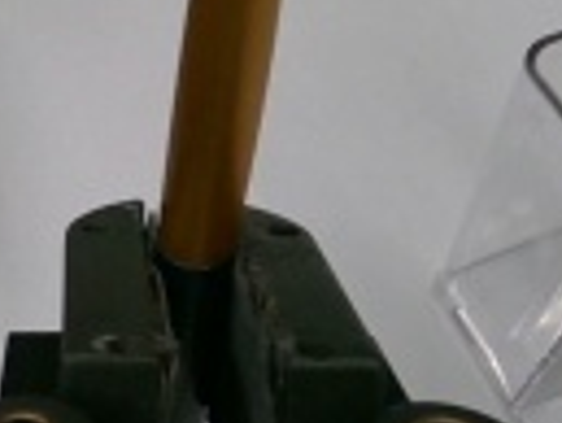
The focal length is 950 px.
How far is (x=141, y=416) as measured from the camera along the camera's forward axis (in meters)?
0.075

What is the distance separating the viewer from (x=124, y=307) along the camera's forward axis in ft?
0.270

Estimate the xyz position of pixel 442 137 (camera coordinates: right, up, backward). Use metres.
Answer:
(0.048, 0.023, -0.312)

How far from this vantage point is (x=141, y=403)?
75mm

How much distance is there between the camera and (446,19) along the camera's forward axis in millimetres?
337

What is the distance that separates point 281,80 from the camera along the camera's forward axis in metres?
0.321

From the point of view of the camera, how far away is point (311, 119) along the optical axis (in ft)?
1.028

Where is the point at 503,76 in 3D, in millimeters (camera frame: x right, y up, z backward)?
(69, 44, -326)

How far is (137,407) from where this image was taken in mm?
75

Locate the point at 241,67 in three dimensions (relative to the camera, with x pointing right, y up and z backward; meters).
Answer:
(-0.004, 0.013, -0.087)

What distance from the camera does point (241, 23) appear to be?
0.085m

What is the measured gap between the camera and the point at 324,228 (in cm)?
29.4
